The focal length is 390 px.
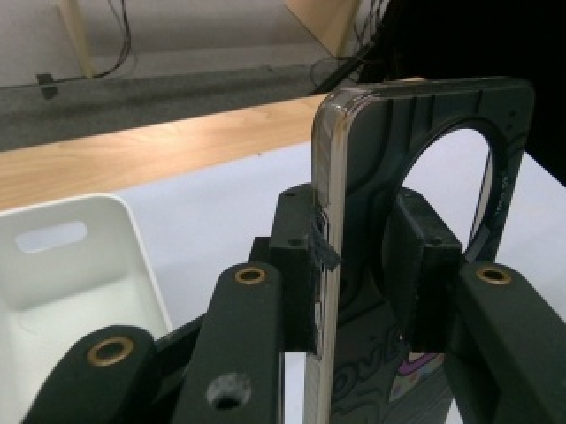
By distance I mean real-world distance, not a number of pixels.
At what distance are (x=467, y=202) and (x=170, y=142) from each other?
374 mm

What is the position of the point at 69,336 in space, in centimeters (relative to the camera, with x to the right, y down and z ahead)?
(-15.8, 9.3, 29.5)

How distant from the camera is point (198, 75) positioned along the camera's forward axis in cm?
164.1

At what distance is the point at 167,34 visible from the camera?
178.0cm

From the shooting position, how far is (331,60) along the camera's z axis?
1917mm

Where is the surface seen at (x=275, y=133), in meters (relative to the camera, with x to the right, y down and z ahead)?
(-0.010, -0.104, 0.512)

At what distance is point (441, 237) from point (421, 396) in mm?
76

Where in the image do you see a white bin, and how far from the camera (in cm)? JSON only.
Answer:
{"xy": [39, 292], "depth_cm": 29.6}

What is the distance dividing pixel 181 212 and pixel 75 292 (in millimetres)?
115

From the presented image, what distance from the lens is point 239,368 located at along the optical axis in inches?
2.06

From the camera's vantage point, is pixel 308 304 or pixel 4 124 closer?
pixel 308 304

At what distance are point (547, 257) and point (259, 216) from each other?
34.7 cm

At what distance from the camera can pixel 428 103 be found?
81 mm

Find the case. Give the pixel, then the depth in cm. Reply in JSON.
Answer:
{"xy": [427, 166], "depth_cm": 49.6}

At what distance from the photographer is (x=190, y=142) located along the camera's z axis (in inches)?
18.66

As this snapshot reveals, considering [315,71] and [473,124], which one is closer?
[473,124]

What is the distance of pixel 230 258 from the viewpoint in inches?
14.25

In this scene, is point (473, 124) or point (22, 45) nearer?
point (473, 124)

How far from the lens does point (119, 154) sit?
0.44 metres
